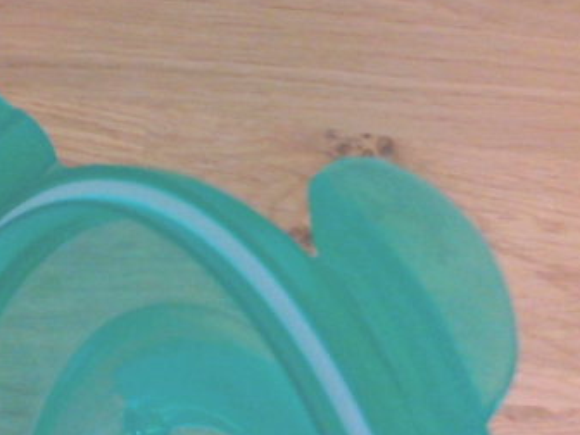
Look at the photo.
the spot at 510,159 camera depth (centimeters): 42.5
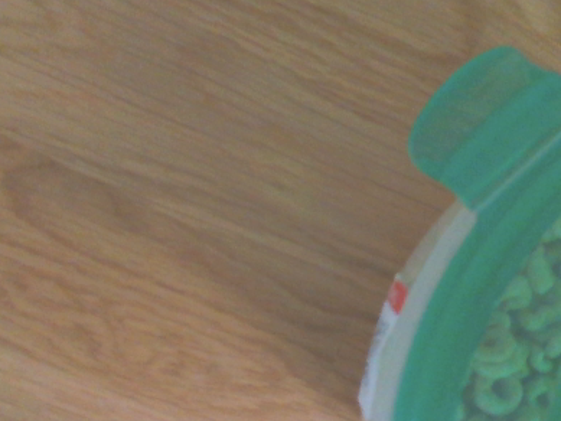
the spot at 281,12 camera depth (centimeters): 25.8
